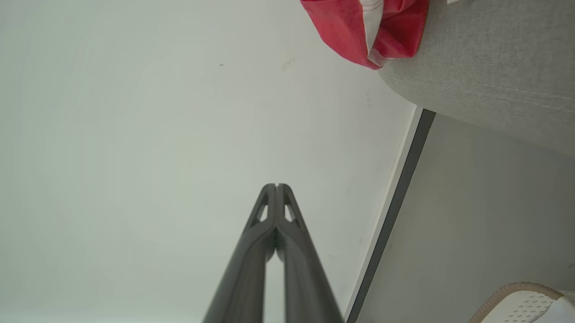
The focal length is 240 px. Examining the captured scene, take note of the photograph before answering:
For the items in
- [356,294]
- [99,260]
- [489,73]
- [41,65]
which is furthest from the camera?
[356,294]

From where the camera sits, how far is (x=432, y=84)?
0.852ft

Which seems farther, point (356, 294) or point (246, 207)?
point (356, 294)

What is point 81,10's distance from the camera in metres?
0.495

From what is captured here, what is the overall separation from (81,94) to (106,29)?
17.3cm

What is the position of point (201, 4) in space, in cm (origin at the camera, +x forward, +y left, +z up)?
(52.5, 19.3, 35.1)

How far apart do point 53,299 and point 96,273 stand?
0.258 metres

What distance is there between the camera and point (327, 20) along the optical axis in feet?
0.740

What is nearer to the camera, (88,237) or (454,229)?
(454,229)

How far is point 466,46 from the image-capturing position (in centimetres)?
19.6

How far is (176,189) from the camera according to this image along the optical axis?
68.4 centimetres

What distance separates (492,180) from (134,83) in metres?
0.857

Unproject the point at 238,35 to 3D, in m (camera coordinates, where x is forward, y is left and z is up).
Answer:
(0.557, 0.116, 0.295)

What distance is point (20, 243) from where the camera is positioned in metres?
0.685

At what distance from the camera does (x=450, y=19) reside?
0.672 feet

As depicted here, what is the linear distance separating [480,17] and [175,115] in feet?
2.015

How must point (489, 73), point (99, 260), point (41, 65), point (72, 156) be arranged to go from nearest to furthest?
point (489, 73), point (41, 65), point (72, 156), point (99, 260)

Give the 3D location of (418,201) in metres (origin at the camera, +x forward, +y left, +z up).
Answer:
(0.722, -0.401, -0.122)

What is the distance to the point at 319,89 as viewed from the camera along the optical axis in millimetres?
625

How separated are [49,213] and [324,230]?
0.881 meters

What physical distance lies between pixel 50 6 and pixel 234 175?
1.876 ft

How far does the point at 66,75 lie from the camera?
538 mm
